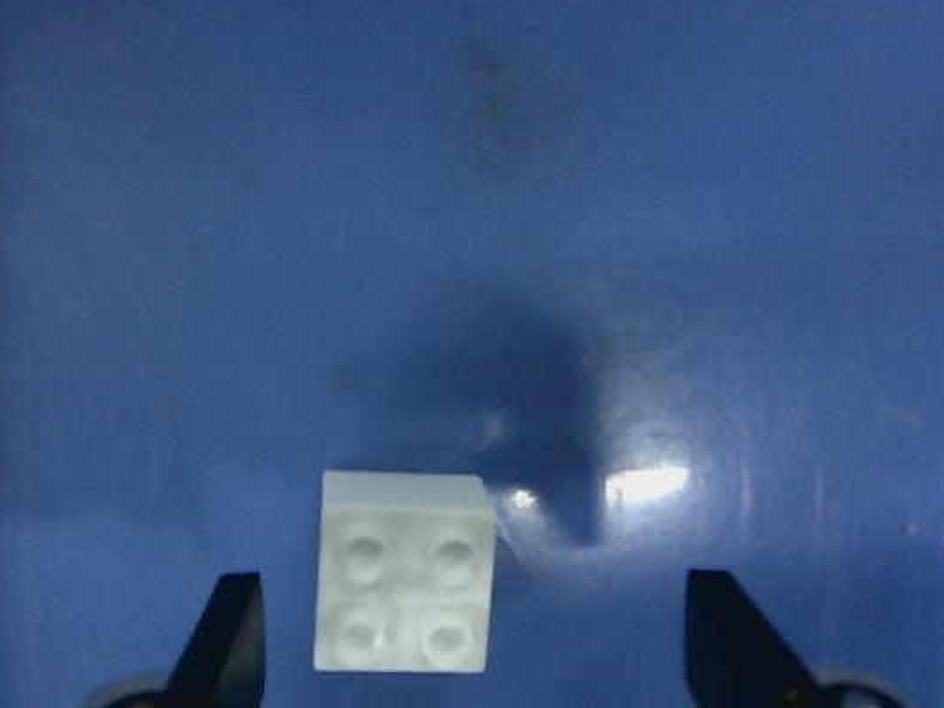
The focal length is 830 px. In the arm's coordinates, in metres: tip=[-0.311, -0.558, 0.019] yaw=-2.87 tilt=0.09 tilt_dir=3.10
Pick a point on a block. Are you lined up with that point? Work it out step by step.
Block: at (404, 539)
Spot straight below the gripper: (479, 591)
Error right in the image ≈ -0.014 m
Error up in the image ≈ 0.011 m
Image right, in the arm's axes = (cos(yaw), sin(yaw)) = (cos(-2.87), sin(-2.87)) = (-0.963, -0.268)
Image up, in the arm's axes = (-sin(yaw), cos(yaw)) = (0.268, -0.963)
Move = error right × image right + error up × image up = -0.014 × (-0.963, -0.268) + 0.011 × (0.268, -0.963) = (0.016, -0.007) m
New position = tip + move = (-0.311, -0.558) + (0.016, -0.007) = (-0.295, -0.565) m
Distance to move = √(0.016² + (-0.007)²) = 0.017 m
Lined up (within 0.02 m)? 0.017 < 0.02, so yes
